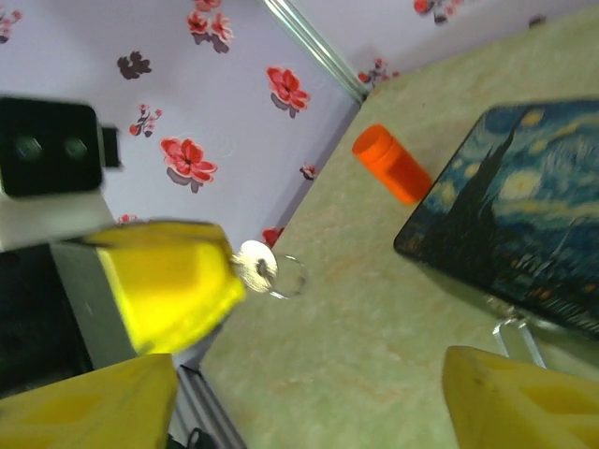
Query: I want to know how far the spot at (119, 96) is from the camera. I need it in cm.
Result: 65.3 cm
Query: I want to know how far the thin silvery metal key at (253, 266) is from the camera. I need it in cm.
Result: 11.8 cm
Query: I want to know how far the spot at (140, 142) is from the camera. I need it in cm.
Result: 67.6 cm
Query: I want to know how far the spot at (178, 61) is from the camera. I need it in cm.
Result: 69.7 cm
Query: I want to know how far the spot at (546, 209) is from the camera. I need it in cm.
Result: 25.7 cm
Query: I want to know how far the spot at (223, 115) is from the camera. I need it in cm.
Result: 74.7 cm
